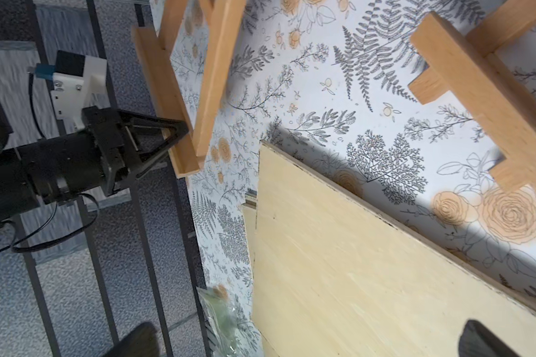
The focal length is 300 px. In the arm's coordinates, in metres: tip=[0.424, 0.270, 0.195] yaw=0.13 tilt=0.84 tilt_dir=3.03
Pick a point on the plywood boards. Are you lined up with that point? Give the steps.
Plywood boards: pixel (385, 314)
Where the gripper would land if it went straight down: (501, 192)
Error right in the picture ≈ -0.073 m
Error up in the picture ≈ -0.135 m
Picture right, in the arm's axes = (cos(yaw), sin(yaw)) = (cos(0.13), sin(0.13)) = (0.992, 0.130)
Picture up, in the arm's axes = (-sin(yaw), cos(yaw)) = (-0.130, 0.992)
Move = error right * picture right + error up * picture up = -0.073 * (0.992, 0.130) + (-0.135) * (-0.130, 0.992) = (-0.055, -0.143) m
New position = tip + move = (0.424, 0.270) + (-0.055, -0.143) = (0.369, 0.127) m
Length of the move = sqrt((-0.055)^2 + (-0.143)^2) = 0.153 m
Lined up (within 0.02 m)? 0.153 >= 0.02, so no
